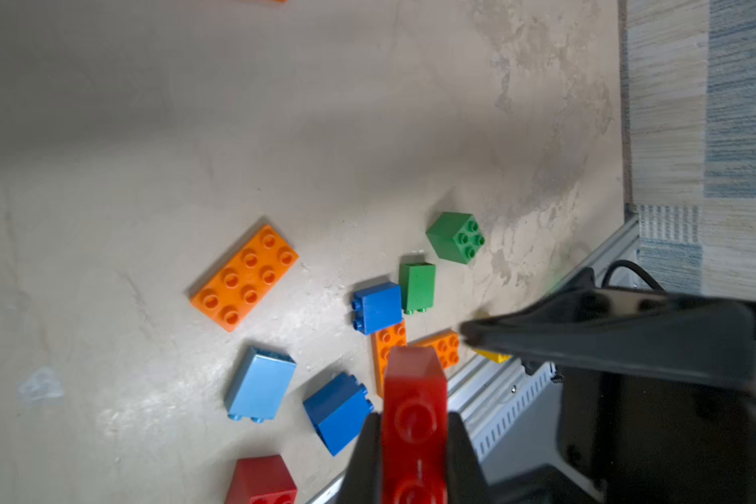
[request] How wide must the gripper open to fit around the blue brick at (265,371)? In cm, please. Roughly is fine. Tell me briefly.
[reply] For the blue brick at (265,371), the width is 3 cm.
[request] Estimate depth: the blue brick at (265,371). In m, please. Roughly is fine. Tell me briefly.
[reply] The camera is separated from the blue brick at (265,371) by 0.23 m.
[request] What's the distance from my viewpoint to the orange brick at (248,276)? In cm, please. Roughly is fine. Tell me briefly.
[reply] Looking through the camera, the orange brick at (248,276) is about 22 cm away.
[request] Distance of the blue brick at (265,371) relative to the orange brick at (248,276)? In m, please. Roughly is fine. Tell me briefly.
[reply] Between the orange brick at (248,276) and the blue brick at (265,371), the distance is 0.06 m.
